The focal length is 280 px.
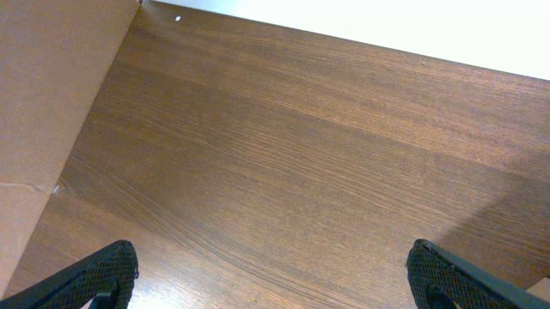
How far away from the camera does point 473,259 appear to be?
0.37 m

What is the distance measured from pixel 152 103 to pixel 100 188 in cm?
18.6

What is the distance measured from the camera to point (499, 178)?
15.29 inches

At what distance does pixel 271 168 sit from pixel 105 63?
0.41 meters

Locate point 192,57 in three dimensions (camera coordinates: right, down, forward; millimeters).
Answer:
(-162, -187, 535)

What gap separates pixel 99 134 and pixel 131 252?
0.54 metres

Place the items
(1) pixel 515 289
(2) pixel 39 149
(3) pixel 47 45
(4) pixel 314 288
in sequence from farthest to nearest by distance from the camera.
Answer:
1. (2) pixel 39 149
2. (3) pixel 47 45
3. (4) pixel 314 288
4. (1) pixel 515 289

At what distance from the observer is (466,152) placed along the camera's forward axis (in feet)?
1.33

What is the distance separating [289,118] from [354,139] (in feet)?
0.37

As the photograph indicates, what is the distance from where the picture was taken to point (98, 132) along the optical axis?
1.781 ft

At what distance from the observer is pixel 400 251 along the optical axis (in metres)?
0.39

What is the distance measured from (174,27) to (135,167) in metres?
0.29

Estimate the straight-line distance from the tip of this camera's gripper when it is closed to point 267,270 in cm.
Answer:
35.9

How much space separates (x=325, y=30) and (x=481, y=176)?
1.103 ft

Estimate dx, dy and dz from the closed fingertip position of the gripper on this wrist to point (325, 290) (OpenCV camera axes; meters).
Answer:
(0.072, 0.163, 0.308)

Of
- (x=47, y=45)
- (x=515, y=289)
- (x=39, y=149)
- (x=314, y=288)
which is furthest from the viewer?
(x=39, y=149)

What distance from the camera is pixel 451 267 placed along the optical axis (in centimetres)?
7.3

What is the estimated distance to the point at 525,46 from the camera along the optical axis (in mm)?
401

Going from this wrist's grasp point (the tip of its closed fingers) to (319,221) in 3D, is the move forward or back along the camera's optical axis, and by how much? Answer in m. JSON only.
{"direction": "forward", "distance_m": 0.329}

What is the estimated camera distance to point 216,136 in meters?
0.49

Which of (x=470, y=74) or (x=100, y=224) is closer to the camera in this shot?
(x=470, y=74)

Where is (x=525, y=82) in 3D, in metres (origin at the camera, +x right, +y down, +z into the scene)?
(0.368, -0.107, 0.408)

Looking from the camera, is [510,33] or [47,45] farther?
[47,45]

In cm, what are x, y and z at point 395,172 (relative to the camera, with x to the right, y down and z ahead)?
(18.0, 2.5, 41.8)

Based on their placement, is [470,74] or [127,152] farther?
[127,152]

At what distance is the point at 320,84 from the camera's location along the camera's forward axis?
470 mm

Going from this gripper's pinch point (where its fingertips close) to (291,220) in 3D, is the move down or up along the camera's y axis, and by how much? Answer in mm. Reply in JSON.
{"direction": "down", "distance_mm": 67}
